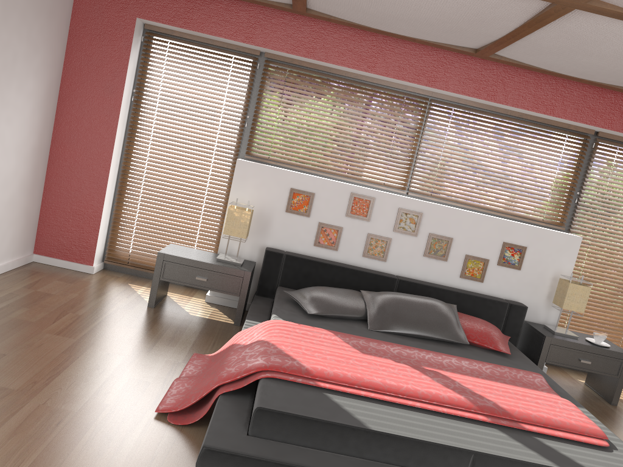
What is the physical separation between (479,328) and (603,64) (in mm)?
1916

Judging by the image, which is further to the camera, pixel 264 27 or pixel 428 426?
pixel 264 27

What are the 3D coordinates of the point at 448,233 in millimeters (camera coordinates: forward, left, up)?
(4416, -1118, 2)

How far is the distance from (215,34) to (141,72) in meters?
0.72

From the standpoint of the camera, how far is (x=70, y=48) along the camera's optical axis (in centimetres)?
426

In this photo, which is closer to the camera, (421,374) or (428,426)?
(428,426)

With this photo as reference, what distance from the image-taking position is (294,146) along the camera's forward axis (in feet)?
15.0

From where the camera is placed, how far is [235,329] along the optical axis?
3938 millimetres

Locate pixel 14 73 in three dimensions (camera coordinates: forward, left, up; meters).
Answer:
(3.62, 1.99, 1.07)

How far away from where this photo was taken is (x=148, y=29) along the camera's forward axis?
14.6 feet

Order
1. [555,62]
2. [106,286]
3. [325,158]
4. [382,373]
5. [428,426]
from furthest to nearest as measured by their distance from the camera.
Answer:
[325,158] > [106,286] > [555,62] > [382,373] > [428,426]

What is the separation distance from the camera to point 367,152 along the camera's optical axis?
4.65m

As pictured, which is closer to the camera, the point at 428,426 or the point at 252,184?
the point at 428,426

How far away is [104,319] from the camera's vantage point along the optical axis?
3.57 m

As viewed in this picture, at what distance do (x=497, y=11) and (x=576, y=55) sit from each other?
75 cm

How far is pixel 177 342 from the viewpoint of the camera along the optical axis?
11.4ft

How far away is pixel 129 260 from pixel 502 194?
3.28 metres

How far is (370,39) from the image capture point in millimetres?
4292

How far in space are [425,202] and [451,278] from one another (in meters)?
0.67

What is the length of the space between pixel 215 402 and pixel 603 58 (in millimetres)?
3061

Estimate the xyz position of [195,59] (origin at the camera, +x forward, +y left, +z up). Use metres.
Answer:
(4.45, 0.96, 1.44)

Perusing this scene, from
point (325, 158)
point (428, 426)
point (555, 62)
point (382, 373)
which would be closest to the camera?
point (428, 426)

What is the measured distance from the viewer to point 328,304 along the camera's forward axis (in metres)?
3.65
